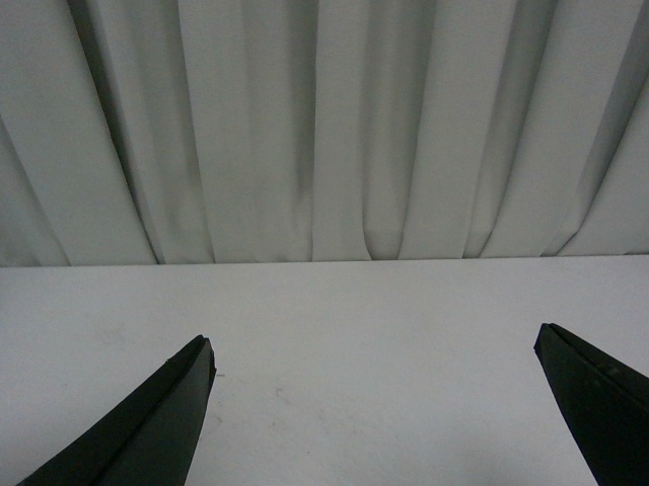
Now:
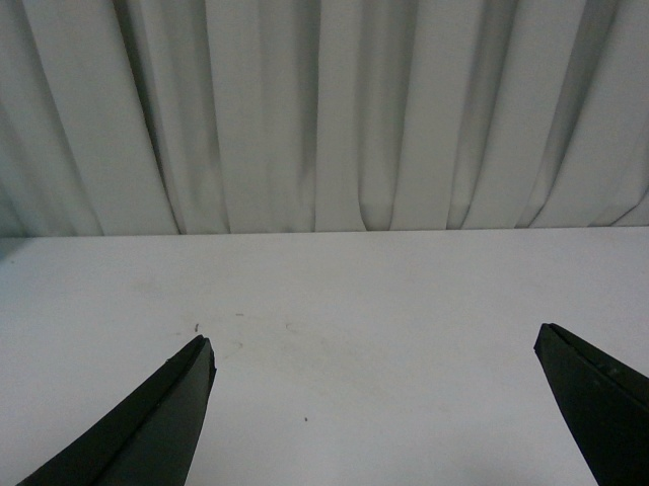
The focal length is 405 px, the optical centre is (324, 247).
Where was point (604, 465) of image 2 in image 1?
on the gripper
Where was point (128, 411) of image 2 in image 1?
on the gripper
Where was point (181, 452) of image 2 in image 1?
on the gripper
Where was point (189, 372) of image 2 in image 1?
on the gripper
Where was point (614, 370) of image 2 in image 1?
on the gripper
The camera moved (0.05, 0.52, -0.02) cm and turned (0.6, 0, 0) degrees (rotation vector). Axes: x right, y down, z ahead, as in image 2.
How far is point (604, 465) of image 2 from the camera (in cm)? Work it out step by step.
Same point in image 1: it moves with the camera, so can't triangulate
Estimated depth ~ 7.9 cm
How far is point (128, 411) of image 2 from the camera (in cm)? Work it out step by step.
Same point in image 1: it moves with the camera, so can't triangulate
Estimated depth ~ 7.3 cm
